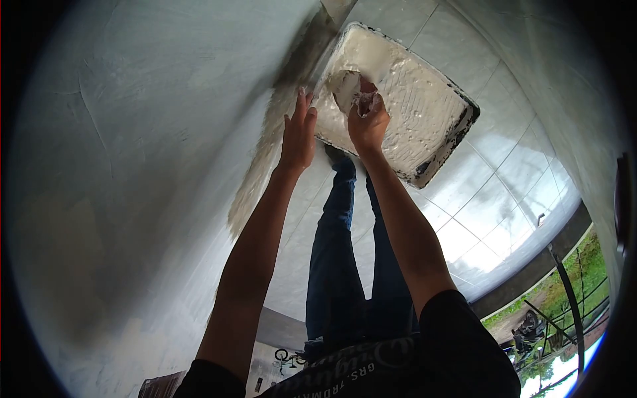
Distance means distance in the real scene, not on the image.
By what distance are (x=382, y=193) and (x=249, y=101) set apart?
340mm

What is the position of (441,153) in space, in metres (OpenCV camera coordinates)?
(0.311, -0.127, 0.434)

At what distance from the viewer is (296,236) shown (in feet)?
4.66

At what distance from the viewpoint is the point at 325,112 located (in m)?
0.45

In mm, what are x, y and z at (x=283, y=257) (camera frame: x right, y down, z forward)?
(-281, 431, 1604)

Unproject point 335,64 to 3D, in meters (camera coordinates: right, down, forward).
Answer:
(0.039, -0.313, 0.377)

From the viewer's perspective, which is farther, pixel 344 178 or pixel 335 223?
pixel 344 178

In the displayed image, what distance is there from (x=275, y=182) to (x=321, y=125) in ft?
0.73

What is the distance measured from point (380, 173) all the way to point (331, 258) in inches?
13.46

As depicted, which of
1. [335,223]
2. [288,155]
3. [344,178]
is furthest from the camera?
[344,178]

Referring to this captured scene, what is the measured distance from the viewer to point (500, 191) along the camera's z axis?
0.89 m

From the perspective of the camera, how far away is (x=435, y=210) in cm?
107.1

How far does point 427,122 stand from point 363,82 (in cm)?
18.8

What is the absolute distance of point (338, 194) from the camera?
83.2cm

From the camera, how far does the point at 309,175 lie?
3.658 feet

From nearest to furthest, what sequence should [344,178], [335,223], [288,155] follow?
[288,155]
[335,223]
[344,178]

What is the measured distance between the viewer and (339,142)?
0.45 meters

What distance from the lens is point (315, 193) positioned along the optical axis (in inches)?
46.02

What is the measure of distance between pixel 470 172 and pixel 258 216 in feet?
3.59

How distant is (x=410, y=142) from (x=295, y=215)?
3.068 feet

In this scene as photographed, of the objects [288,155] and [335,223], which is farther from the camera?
[335,223]

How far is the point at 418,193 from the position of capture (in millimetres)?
1013
